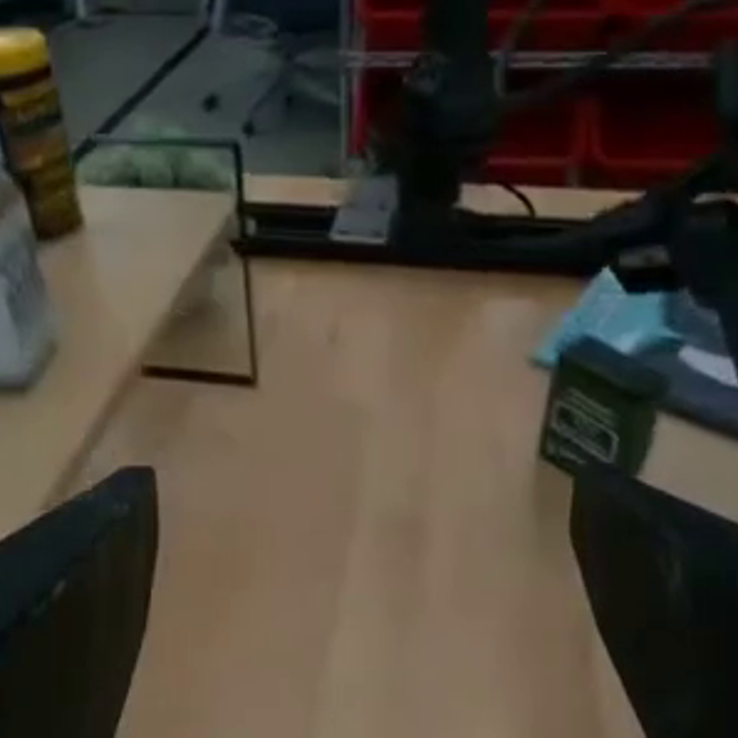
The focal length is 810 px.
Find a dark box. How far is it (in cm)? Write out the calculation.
Pixel: (603, 402)
Edge pixels: (548, 396), (654, 423)
Size in the image = √((654 − 548)² + (423 − 396)²) = 109 px
Real size ≈ 5.9 cm
Depth = focal length × real size / size in the image = 810 × 5.9 / 109 = 43.8 cm
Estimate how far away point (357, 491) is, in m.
0.488
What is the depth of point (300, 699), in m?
0.376
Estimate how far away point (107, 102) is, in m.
3.371
